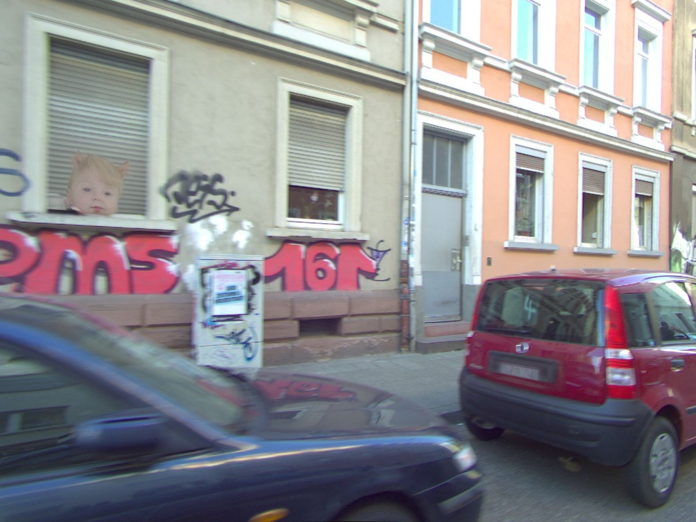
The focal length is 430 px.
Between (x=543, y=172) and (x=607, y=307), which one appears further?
(x=543, y=172)

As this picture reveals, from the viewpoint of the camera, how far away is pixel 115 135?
16.6 ft

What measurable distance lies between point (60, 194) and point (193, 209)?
1.56 metres

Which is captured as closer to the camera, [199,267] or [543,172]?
[199,267]

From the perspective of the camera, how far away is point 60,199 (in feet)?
15.9

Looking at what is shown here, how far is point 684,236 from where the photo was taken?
39.2 ft

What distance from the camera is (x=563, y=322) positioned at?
4046 millimetres

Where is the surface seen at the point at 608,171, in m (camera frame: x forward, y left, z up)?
(9.96, -6.09, 2.02)

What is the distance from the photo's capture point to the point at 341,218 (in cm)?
662

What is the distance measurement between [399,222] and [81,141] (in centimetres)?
440

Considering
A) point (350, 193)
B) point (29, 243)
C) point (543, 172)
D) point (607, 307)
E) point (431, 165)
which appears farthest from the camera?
point (543, 172)

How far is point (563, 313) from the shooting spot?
411 centimetres

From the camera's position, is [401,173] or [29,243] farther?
[401,173]

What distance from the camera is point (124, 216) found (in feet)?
15.9

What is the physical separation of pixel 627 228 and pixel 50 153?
1161 cm

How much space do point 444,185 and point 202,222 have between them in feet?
13.9

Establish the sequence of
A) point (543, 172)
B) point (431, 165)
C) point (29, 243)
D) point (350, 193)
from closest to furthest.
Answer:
point (29, 243)
point (350, 193)
point (431, 165)
point (543, 172)

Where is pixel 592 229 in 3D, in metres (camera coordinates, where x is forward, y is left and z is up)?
(10.14, -5.83, 0.72)

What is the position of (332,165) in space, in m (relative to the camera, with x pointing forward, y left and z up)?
(6.50, 0.24, 1.40)

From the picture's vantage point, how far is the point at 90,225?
15.7ft

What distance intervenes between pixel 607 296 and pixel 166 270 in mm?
4573

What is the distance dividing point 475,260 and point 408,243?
5.44ft

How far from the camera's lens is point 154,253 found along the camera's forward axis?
513 cm
